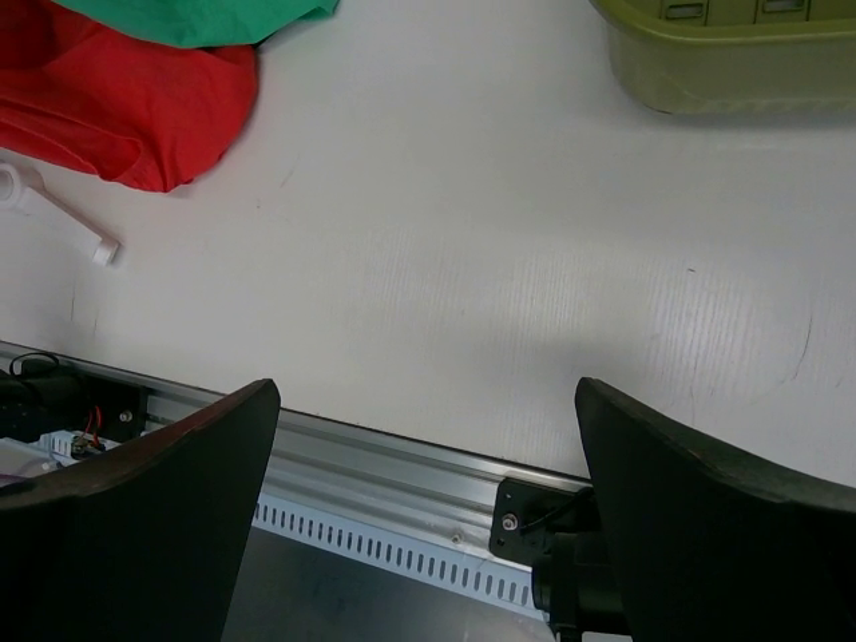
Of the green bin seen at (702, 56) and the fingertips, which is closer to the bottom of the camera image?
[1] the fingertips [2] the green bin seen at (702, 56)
1
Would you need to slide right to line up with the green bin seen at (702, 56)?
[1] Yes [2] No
1
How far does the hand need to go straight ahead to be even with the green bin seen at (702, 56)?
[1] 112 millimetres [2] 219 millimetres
2
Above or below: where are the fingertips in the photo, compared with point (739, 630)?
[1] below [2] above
2
